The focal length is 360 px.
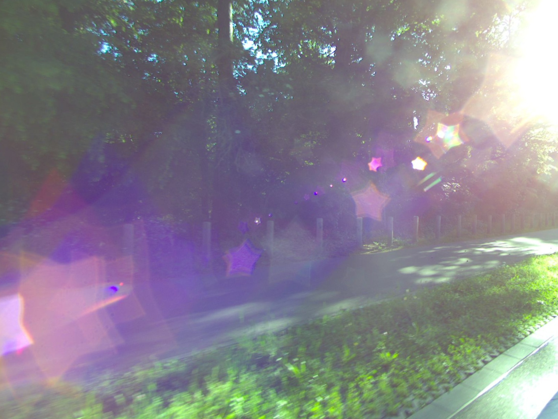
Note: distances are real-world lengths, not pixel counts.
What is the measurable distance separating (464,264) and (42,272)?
8775mm

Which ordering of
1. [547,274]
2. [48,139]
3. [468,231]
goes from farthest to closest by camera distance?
1. [468,231]
2. [547,274]
3. [48,139]

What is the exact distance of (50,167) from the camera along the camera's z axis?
21.3ft

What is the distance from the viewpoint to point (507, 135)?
17.0m

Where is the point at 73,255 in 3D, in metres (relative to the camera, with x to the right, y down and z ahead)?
(-3.96, 0.86, 7.06)

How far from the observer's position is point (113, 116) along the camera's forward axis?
7.94 meters

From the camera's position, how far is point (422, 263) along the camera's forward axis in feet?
28.1

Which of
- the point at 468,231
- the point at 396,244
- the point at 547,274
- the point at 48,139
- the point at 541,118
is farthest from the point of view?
the point at 541,118

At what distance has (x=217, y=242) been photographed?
10172 mm

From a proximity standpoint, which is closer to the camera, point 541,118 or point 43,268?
point 43,268

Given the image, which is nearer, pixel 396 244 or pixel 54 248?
pixel 54 248

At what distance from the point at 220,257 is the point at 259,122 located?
9.58ft

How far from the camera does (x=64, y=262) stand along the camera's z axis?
6.75 meters

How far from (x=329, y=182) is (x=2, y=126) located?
8081 mm

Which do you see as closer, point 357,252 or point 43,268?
point 43,268

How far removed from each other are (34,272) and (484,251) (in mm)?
11212

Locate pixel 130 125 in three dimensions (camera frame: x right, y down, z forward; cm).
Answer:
(-319, -173, 785)

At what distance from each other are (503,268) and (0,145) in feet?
33.5

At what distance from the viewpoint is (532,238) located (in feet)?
48.8

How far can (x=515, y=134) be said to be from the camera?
17293 millimetres

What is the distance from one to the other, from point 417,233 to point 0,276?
1314 cm

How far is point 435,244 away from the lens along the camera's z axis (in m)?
12.1

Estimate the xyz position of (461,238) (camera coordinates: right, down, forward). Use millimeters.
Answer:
(7068, 1075, 14087)
